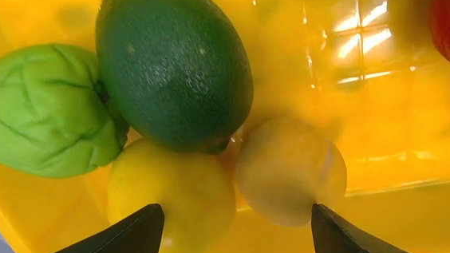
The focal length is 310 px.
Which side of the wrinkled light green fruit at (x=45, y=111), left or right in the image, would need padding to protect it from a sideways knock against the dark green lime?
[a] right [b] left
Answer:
a
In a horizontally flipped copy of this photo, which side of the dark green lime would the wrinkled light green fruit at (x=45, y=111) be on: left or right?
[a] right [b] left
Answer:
a
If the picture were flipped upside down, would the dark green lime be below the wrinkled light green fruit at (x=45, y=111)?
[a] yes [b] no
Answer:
a
